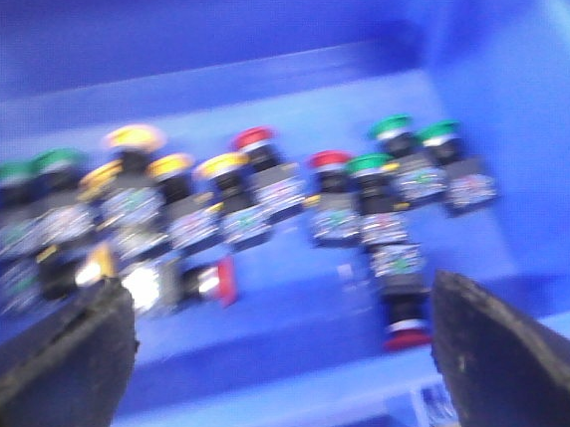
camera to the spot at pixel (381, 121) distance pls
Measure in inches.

Roughly 16.6 in.

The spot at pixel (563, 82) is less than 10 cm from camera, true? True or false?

False.

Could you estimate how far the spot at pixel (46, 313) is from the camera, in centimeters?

Roughly 36.6 cm.

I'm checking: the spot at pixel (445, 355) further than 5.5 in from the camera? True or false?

False.

